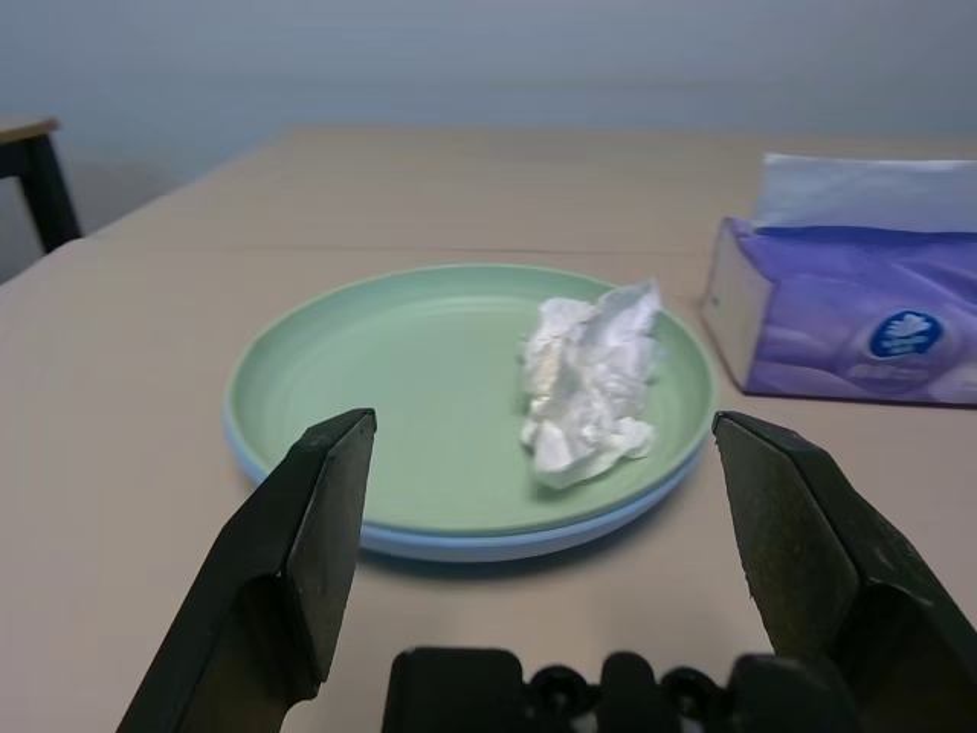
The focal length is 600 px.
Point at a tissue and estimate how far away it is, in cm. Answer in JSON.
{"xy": [588, 391], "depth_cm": 19.5}
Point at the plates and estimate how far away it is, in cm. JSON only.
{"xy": [412, 391], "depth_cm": 25.6}
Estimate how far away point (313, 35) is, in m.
1.19
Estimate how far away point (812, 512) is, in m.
0.08
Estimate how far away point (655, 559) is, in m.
0.19
